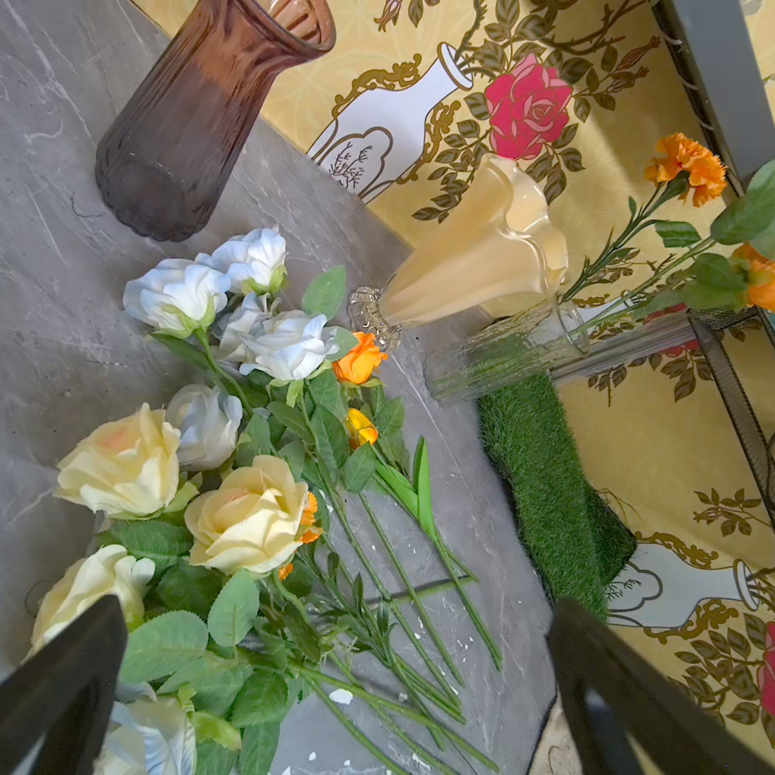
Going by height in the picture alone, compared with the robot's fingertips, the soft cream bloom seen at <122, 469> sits higher.
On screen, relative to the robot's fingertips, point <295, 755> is lower.
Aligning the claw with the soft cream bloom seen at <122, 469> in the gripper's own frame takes 11.4 cm to the left and 6.2 cm down.
